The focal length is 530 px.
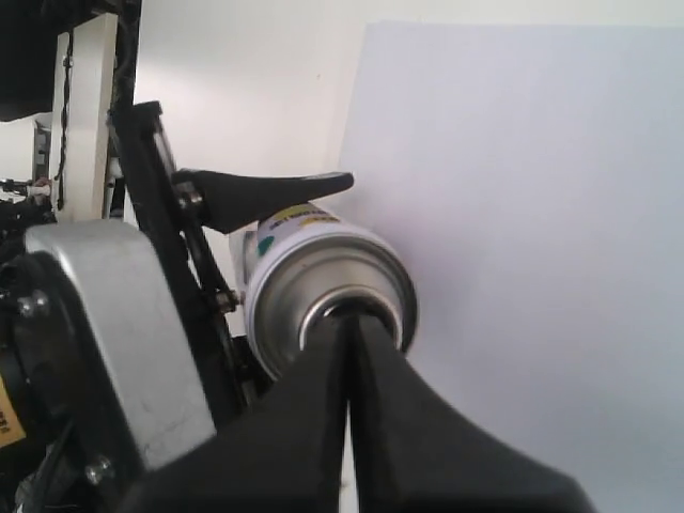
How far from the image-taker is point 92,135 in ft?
5.075

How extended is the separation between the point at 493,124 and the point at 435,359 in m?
0.111

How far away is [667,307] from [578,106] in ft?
0.251

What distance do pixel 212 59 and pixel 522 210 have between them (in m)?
0.400

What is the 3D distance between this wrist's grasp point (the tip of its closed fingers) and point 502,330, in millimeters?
119

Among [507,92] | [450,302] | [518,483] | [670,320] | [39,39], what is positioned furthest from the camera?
[39,39]

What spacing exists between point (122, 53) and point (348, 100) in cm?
135.8

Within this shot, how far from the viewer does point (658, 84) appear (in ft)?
0.564

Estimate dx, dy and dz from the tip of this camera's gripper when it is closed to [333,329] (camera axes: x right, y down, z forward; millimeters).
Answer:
(-3, -14, -12)

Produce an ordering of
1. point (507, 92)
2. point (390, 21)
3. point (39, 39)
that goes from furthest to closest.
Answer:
point (39, 39) > point (390, 21) > point (507, 92)

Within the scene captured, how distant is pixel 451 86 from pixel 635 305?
127 mm

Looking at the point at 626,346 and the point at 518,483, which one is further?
the point at 626,346

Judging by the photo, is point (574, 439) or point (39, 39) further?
point (39, 39)

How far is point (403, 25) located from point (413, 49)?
0.017 meters

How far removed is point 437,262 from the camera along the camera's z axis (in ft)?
0.828

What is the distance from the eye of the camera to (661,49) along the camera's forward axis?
0.563 feet

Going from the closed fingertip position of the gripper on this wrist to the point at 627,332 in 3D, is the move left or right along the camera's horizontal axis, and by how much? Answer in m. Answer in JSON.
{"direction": "right", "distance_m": 0.094}

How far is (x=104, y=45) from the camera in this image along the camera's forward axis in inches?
56.81

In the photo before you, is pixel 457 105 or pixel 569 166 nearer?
pixel 569 166

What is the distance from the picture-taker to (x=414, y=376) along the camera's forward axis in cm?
8.9

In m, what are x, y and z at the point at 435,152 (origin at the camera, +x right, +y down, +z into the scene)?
(0.046, -0.040, 0.255)

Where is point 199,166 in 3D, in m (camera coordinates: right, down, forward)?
(-0.145, -0.070, 0.541)

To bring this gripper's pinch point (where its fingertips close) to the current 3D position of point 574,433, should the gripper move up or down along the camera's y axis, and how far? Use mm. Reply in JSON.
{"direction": "down", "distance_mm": 38}

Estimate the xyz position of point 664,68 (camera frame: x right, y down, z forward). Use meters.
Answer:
(0.104, -0.053, 0.170)

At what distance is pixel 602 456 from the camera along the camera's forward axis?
18.3cm

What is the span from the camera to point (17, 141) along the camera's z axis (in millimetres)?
2579

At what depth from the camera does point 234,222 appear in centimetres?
24.1
